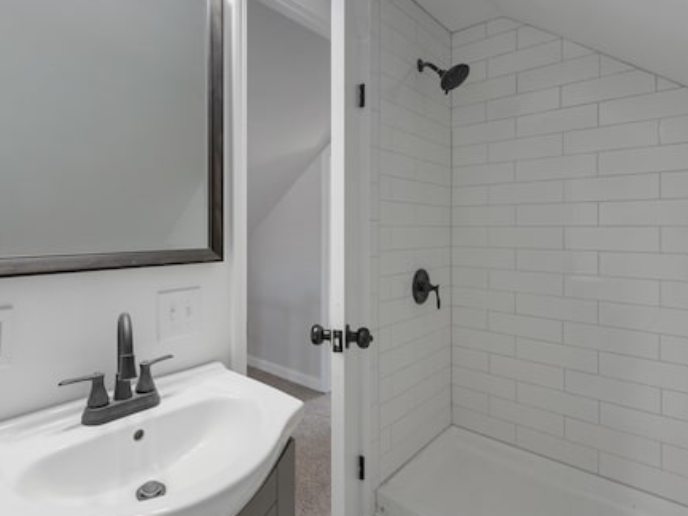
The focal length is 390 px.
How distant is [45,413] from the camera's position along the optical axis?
763 millimetres

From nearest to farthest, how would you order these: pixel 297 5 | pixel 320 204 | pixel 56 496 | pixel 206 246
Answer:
pixel 56 496, pixel 206 246, pixel 297 5, pixel 320 204

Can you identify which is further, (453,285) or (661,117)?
(453,285)

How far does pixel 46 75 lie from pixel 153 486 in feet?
3.10

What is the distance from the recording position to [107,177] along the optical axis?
90 centimetres

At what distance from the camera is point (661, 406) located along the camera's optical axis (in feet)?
6.10

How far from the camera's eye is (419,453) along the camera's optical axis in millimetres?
2065

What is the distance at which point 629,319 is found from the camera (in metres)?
1.89

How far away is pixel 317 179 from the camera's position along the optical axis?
108 inches

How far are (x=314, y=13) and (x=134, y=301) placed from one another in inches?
48.4

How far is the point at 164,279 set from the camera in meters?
1.01

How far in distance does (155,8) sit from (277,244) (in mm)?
2118

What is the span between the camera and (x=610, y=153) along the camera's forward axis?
1.90 meters

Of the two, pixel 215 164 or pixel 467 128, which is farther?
pixel 467 128

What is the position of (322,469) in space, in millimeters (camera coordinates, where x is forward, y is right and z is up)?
(1987, -131, -1038)

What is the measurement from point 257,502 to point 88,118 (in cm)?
96

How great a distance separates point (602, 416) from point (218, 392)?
5.82 feet

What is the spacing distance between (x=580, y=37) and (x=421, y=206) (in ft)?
3.11

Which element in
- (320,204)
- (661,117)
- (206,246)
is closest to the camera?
(206,246)

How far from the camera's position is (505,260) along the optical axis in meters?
2.15

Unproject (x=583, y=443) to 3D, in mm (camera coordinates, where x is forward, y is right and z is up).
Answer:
(2014, 1039, -827)

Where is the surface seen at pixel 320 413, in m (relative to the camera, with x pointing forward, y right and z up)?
(2.56, -0.18, -0.99)

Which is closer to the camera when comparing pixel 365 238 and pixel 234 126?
pixel 234 126
